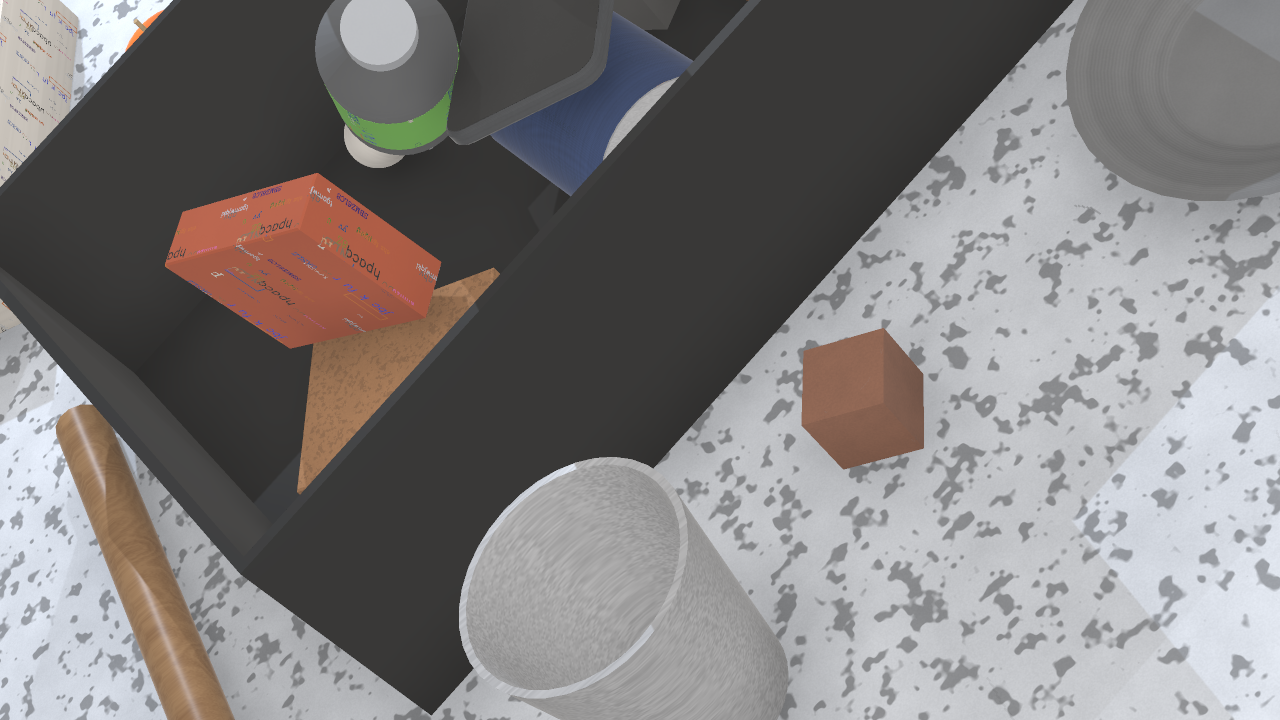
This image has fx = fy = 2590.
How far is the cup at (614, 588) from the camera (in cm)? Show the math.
Real span: about 9.7 cm
Endpoints: (462, 588), (742, 588)
Span in pixels = 742 - 462 = 280 px
Depth = focal length * real span / span in pixels = 2590 * 9.7 / 280 = 89.7 cm
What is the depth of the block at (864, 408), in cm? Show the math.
Real span: about 4.6 cm
Endpoints: (846, 338), (878, 459)
Span in pixels = sqrt((878 - 846)^2 + (459 - 338)^2) = 125 px
Depth = focal length * real span / span in pixels = 2590 * 4.6 / 125 = 95.3 cm
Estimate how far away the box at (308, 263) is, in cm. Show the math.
Real span: about 9.1 cm
Endpoints: (215, 202), (400, 323)
Span in pixels = sqrt((400 - 215)^2 + (323 - 202)^2) = 221 px
Depth = focal length * real span / span in pixels = 2590 * 9.1 / 221 = 106.6 cm
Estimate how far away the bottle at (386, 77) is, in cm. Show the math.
Real span: about 5.3 cm
Endpoints: (322, 77), (454, 77)
Span in pixels = 454 - 322 = 132 px
Depth = focal length * real span / span in pixels = 2590 * 5.3 / 132 = 104.0 cm
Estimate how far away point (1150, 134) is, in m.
0.955
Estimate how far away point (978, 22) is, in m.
1.004
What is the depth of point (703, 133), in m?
0.952
